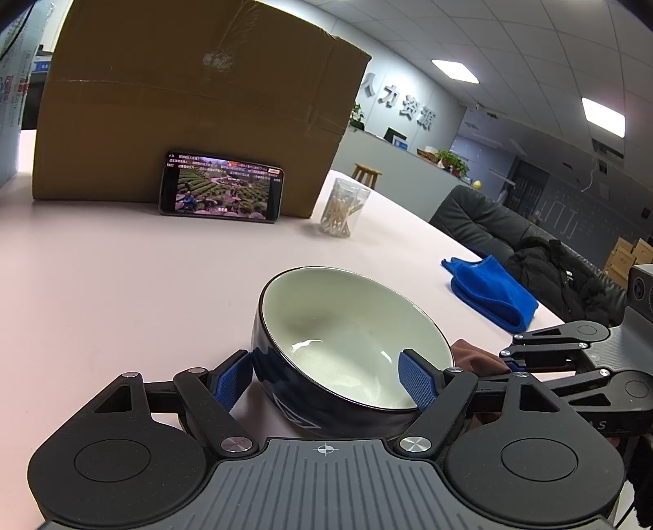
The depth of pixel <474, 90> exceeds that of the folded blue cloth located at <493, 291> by 3244mm.
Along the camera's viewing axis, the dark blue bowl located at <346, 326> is 195mm out.
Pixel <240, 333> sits 202mm from the camera.
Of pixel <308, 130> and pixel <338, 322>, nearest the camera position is pixel <338, 322>.
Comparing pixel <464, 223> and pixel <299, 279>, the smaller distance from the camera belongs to pixel <299, 279>.
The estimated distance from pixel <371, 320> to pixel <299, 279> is 54mm.
